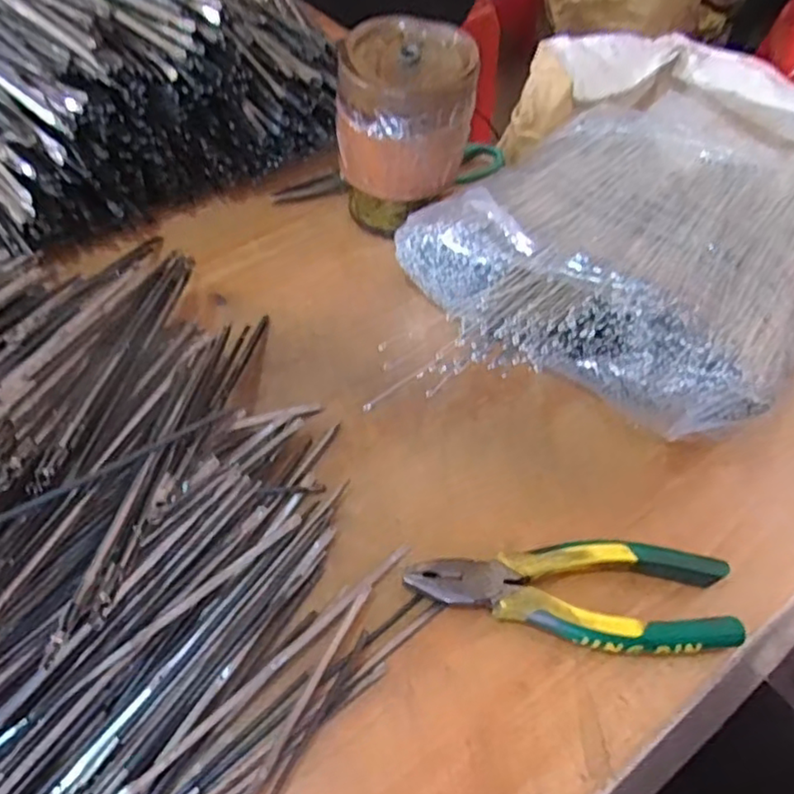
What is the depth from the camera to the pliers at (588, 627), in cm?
30.8
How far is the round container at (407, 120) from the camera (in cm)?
40.9
